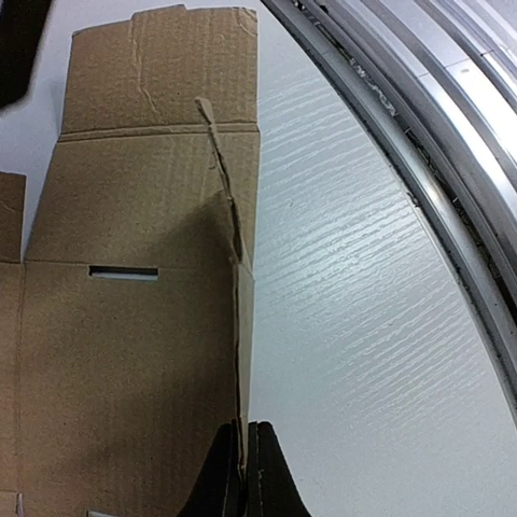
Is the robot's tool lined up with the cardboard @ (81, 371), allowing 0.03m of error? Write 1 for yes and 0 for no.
0

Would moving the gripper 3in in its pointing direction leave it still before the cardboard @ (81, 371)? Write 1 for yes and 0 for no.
0

